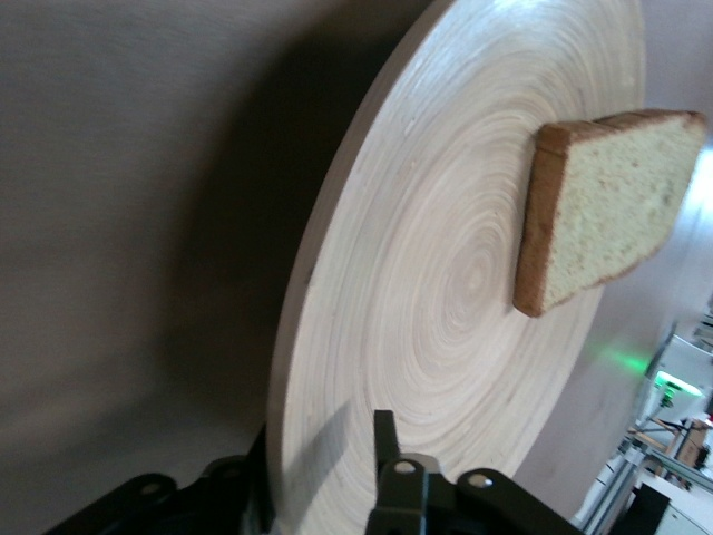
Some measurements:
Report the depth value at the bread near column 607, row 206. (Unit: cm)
23.9
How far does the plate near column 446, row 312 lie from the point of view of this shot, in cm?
20.7
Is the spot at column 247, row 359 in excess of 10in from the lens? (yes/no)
no
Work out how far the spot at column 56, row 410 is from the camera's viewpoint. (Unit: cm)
12.2
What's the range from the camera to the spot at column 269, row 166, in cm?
14.3
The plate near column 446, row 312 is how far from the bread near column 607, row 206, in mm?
116
